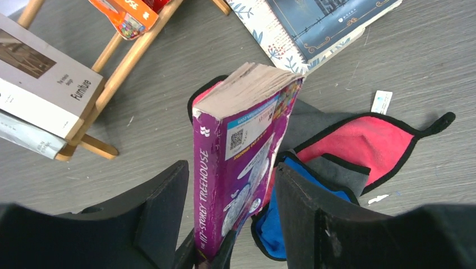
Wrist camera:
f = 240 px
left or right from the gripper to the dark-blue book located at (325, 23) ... Right.
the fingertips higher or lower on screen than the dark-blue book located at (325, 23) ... Lower.
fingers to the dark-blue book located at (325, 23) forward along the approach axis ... 25.1 centimeters.
